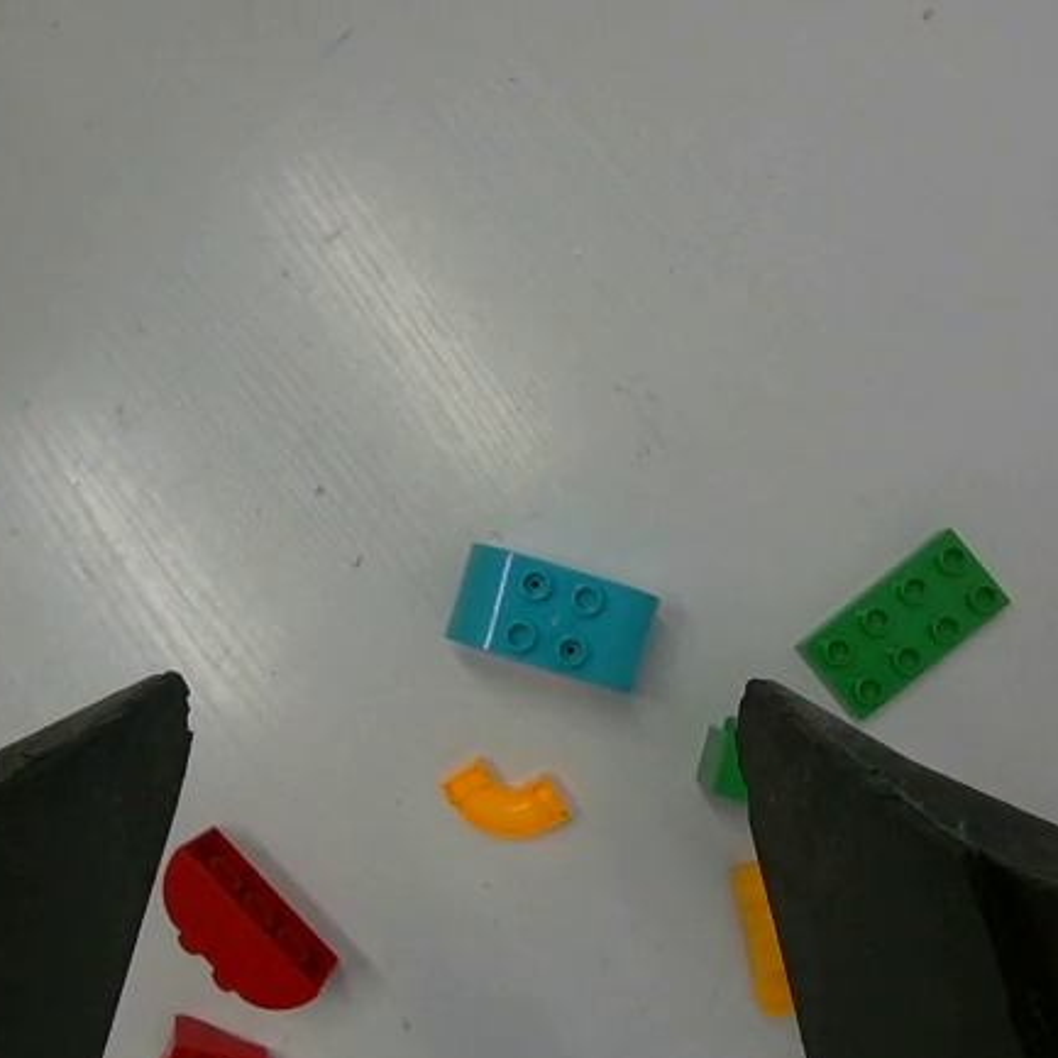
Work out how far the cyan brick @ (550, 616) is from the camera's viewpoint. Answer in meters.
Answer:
0.289 meters
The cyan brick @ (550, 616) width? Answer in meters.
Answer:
0.032 meters
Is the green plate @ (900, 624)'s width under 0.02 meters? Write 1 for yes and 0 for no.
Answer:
0
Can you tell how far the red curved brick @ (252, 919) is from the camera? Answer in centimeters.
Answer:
29.9 centimeters
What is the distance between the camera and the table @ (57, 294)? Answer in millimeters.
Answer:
341 millimeters
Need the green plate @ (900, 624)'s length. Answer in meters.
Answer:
0.065 meters
